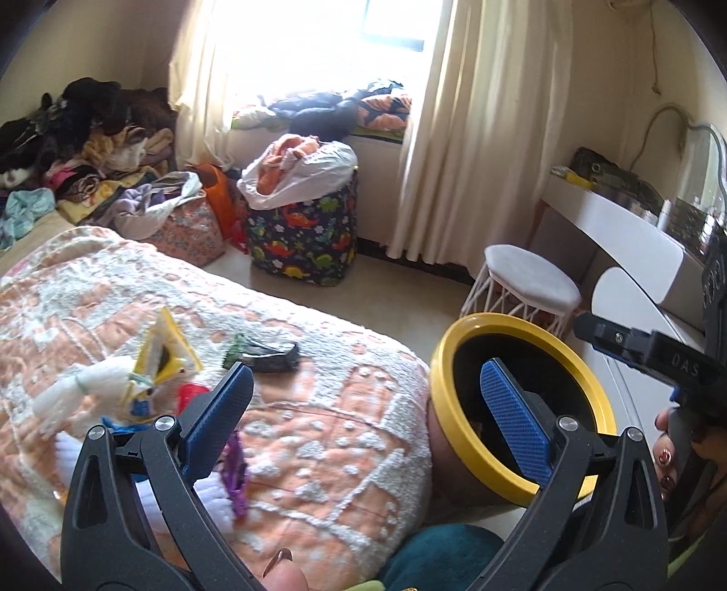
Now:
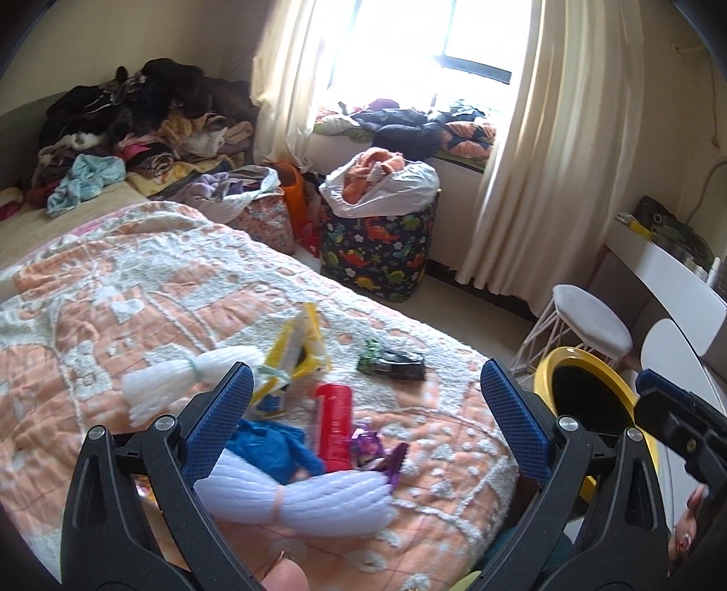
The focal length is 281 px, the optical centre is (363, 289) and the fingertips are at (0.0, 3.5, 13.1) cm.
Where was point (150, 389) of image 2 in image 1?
[49, 406]
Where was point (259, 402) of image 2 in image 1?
[131, 407]
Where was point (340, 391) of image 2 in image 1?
[194, 391]
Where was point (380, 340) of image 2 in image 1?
[252, 333]
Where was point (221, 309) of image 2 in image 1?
[112, 325]
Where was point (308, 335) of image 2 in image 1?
[168, 339]
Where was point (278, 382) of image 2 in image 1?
[136, 387]
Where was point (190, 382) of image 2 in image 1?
[78, 395]
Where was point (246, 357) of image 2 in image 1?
[118, 367]
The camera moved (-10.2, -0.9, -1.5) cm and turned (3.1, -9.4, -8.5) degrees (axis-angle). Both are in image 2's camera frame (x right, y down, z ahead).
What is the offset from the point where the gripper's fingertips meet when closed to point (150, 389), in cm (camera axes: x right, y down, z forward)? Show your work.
In image 1: (49, 406)
Lens distortion: too large to triangulate
Estimated depth ≈ 15.9 cm
Right of the camera ≈ -16.3 cm
Down from the camera ≈ 7.6 cm
From the fingertips = (right, down, depth) - fingertips = (-16.3, 7.6, 15.9) - (0.0, 3.5, 13.1) = (-16.3, 4.1, 2.8) cm
Is that point where the fingertips would close? no
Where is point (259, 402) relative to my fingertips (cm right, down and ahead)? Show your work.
In image 1: (131, 407)
Lens distortion: too large to triangulate
Estimated depth ≈ 20.8 cm
Right of the camera ≈ -8.6 cm
Down from the camera ≈ 9.3 cm
From the fingertips = (right, down, depth) - fingertips = (-8.6, 9.3, 20.8) - (0.0, 3.5, 13.1) = (-8.6, 5.8, 7.7) cm
Is that point where the fingertips would close? no
